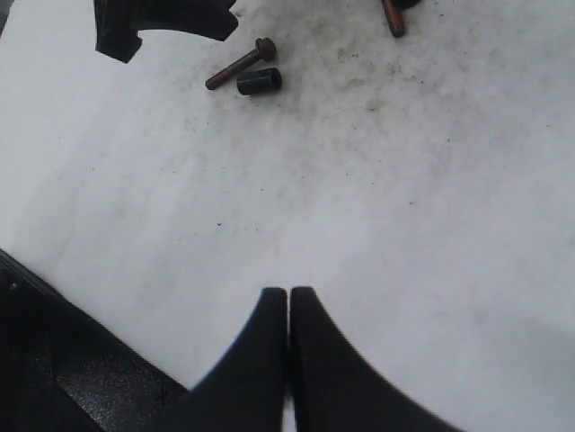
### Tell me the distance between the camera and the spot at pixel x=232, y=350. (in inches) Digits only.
3.3

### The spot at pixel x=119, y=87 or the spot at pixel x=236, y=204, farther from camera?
spot at pixel x=119, y=87

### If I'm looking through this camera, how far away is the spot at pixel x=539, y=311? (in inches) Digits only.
9.1

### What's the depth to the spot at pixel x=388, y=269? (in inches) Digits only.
10.9

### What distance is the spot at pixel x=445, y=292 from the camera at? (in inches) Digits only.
10.1

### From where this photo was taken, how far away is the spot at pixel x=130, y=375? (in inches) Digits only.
14.3

